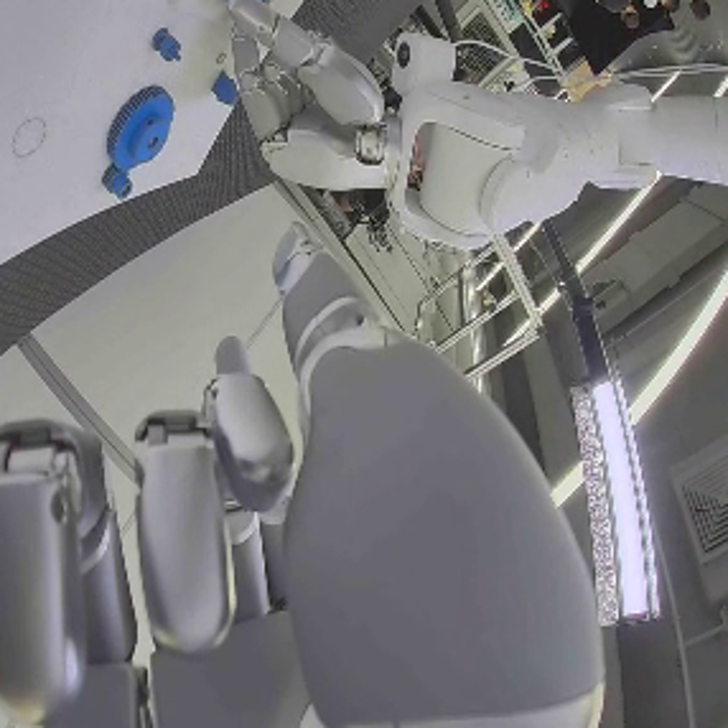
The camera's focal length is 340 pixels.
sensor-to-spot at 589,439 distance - 58.6 cm
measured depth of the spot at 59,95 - 13.1 cm
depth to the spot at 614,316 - 317.1 cm
